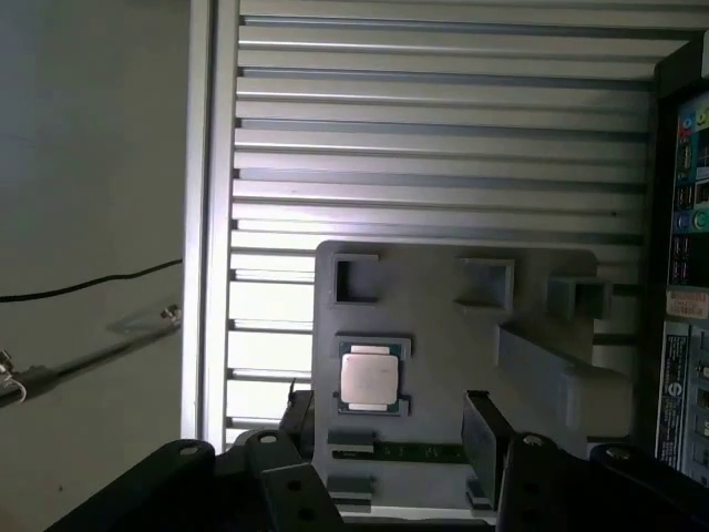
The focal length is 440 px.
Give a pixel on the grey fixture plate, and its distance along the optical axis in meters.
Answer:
(443, 345), 0.339 meters

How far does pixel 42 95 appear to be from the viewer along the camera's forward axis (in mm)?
1176

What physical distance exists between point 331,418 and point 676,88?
1.122 feet

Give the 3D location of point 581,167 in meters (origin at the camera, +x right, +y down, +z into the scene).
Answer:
(0.175, -0.081, 0.338)

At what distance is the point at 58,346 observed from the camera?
120.3 centimetres

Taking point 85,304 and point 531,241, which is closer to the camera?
point 531,241

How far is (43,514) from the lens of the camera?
4.084 feet

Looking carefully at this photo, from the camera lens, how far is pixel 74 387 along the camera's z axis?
1.21m

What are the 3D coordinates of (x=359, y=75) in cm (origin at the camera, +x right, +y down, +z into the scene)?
(0.3, -15.2, 33.9)

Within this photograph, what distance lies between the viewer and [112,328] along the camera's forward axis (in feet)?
3.93

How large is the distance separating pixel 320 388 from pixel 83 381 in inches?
45.55

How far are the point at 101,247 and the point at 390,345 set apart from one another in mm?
1128

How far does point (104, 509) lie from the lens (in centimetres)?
8.1

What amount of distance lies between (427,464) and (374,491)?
0.06m

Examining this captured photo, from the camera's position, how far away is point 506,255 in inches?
13.26

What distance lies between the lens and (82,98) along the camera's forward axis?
117.5 cm

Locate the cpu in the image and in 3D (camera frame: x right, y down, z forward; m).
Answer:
(368, 378), at (0.009, 0.080, 0.326)

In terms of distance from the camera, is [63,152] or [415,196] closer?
[415,196]
